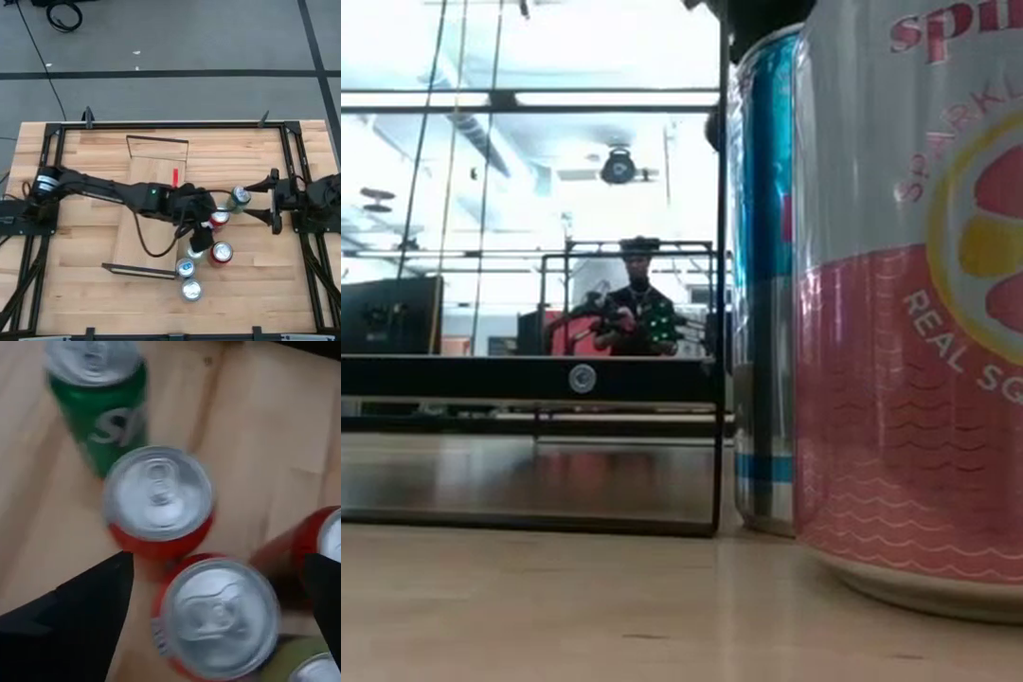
How far apart sideways are the gripper tips and the green can at (101, 398), and in what direction? Tell me briefly.
From here, 0.066 m left.
vertical distance from gripper axis to the green can at (101, 398) (gripper frame)? Tell me briefly.
That's 0.058 m up, gripper frame.
From the camera, how far is the green can at (101, 398)? Tell me briefly.
0.185 m from the camera.
